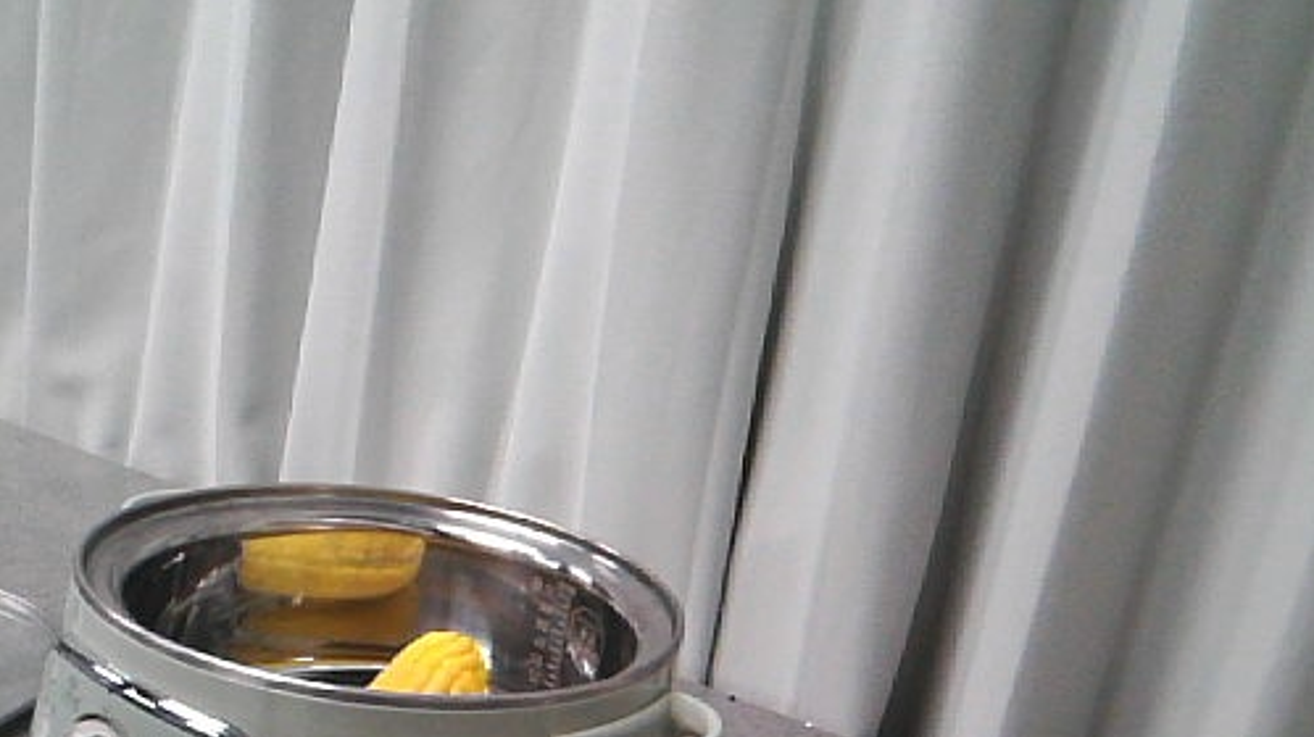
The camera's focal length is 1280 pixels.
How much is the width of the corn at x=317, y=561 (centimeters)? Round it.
3 cm
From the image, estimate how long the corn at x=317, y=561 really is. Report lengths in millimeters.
I'd put the corn at x=317, y=561 at 84 mm.
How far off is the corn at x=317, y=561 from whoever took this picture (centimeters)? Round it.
61 cm.
